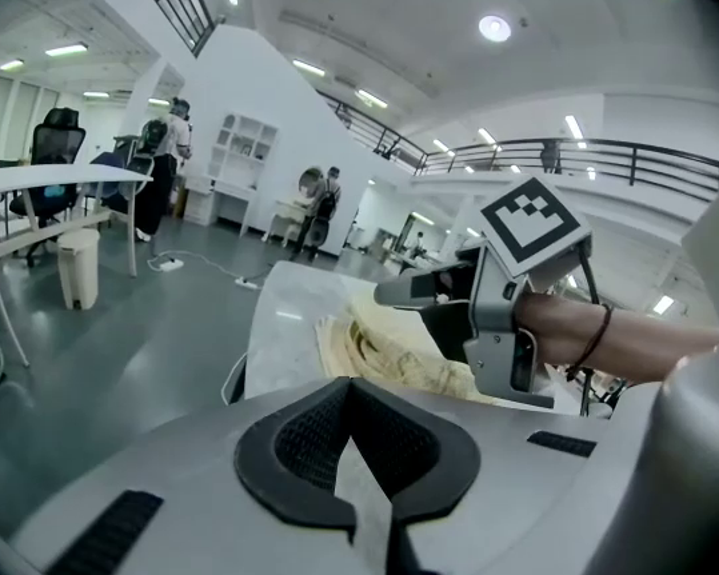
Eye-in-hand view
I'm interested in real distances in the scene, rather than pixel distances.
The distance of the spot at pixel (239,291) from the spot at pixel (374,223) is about 5.8 meters.
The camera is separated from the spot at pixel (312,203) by 3.0 meters.
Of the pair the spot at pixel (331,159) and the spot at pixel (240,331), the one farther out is the spot at pixel (331,159).
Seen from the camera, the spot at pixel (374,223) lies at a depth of 6.7 meters.
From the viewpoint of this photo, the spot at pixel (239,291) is 1.6 meters away.
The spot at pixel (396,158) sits 5.4 meters from the camera.
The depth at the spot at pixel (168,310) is 1.0 meters.
